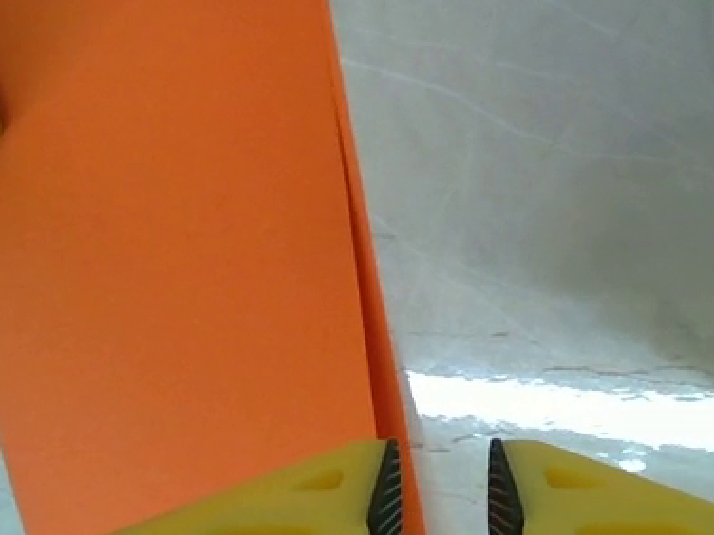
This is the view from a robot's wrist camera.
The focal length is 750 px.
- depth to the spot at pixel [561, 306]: 109 mm.
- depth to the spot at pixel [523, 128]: 103 mm.
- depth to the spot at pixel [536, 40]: 97 mm.
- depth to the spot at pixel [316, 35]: 116 mm.
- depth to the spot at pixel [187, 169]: 134 mm.
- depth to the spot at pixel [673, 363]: 103 mm.
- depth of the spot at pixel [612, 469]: 79 mm.
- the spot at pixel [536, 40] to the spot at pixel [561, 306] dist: 39 mm.
